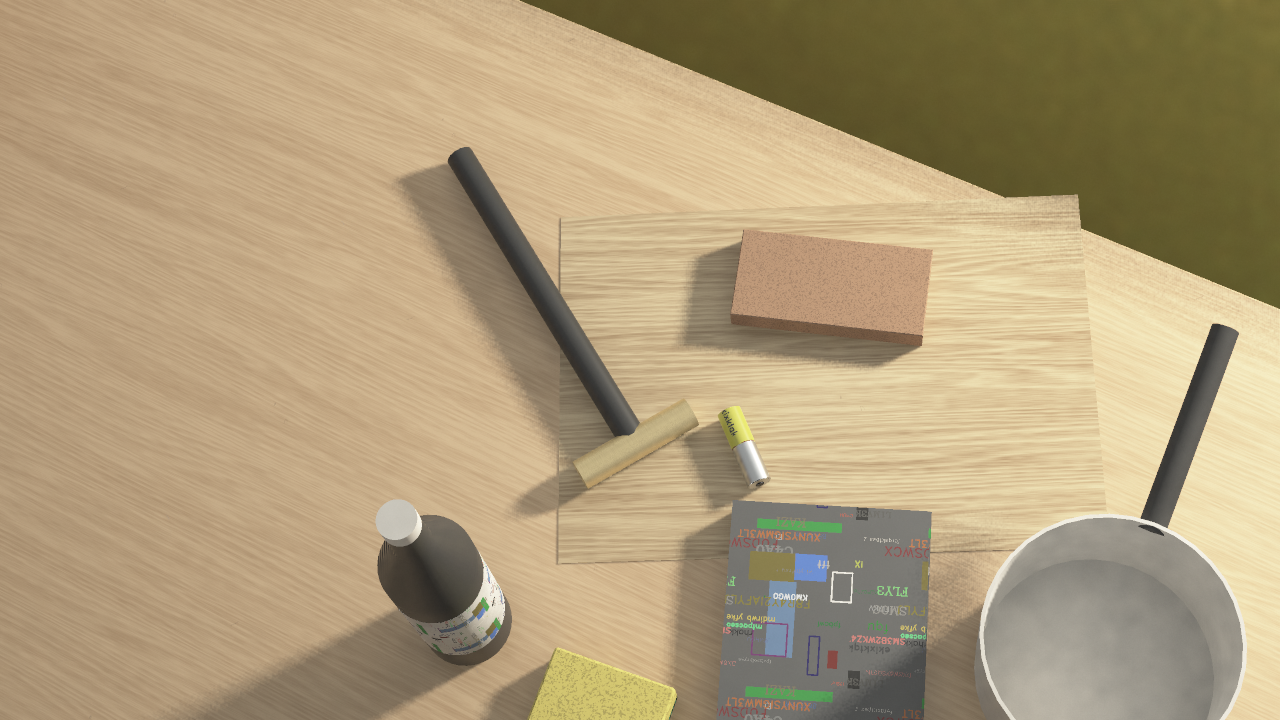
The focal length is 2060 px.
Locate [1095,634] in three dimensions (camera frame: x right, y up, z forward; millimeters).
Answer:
(372, -224, 1682)

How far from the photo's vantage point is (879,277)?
1788 millimetres

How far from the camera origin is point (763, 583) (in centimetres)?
170.1

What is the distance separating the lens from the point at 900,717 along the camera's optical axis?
1652 millimetres

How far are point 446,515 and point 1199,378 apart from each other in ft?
2.09

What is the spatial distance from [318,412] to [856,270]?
48.8 cm

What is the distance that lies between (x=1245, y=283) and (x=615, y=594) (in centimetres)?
95.0

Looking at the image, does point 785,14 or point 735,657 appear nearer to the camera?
point 735,657

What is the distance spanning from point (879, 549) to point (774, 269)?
26.7 centimetres

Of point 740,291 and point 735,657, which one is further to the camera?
point 740,291

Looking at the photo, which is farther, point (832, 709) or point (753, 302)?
point (753, 302)

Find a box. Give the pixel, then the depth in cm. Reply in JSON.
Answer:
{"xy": [832, 287], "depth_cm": 178.9}

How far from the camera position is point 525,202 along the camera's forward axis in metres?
1.87

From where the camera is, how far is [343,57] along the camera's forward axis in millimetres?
1944

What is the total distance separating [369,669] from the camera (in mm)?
1730

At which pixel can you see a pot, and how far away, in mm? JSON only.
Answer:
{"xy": [1118, 604], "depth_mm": 1689}

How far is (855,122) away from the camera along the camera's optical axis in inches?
95.19

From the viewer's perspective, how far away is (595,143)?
6.194 ft

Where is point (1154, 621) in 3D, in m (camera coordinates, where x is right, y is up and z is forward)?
(0.420, -0.213, 1.682)
